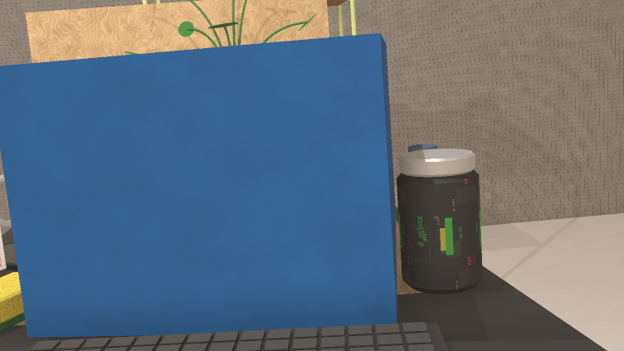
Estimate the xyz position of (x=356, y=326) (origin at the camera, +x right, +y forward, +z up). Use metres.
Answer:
(0.031, 0.484, -0.107)

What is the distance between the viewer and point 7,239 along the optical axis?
914 millimetres

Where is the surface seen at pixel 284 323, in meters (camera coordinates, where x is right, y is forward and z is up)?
(-0.021, 0.523, -0.113)

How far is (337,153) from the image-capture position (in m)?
0.496

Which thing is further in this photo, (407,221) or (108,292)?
(407,221)

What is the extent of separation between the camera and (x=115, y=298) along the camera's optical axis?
0.536 metres

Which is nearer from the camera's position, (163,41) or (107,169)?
(107,169)

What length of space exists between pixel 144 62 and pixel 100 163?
8.5 cm

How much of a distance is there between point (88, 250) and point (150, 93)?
0.445 ft

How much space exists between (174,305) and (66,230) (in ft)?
0.341

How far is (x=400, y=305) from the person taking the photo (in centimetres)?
56.6

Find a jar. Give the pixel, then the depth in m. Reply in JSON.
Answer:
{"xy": [440, 221], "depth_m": 0.568}

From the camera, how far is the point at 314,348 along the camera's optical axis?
45.3cm

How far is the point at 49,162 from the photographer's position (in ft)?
1.716

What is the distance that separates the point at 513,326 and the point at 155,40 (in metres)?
0.972

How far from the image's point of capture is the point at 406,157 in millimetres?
587

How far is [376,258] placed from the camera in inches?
19.91
